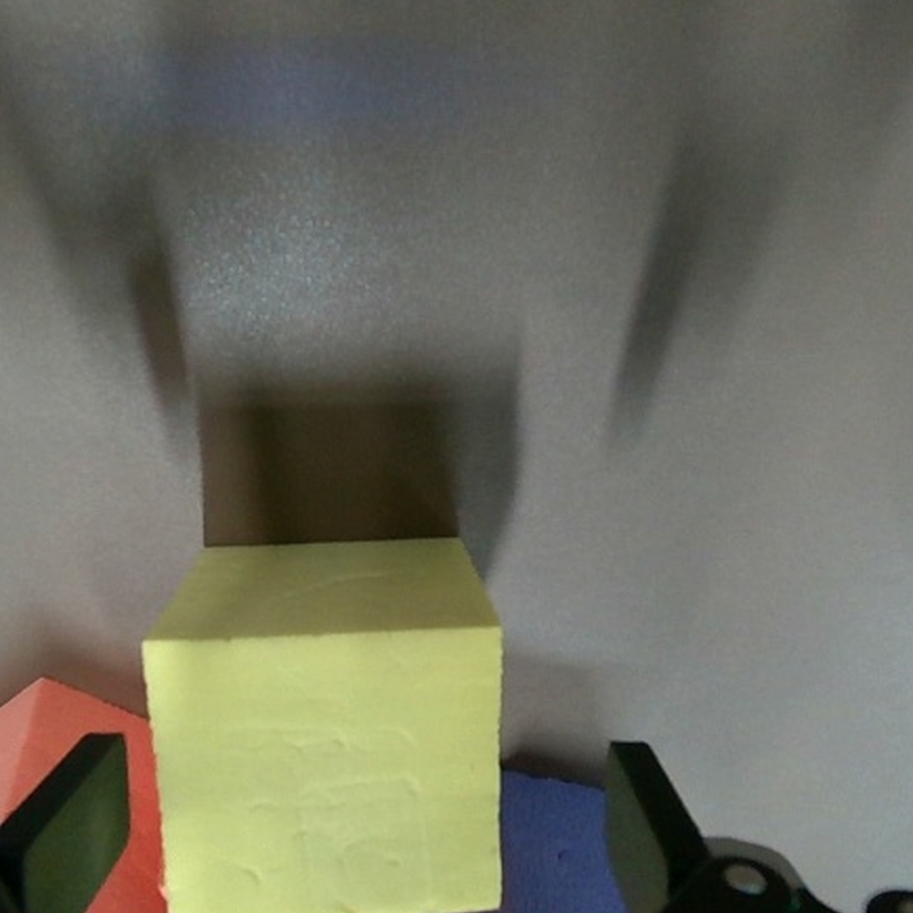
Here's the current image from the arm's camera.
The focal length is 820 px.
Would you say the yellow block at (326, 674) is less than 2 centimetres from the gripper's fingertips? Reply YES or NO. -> NO
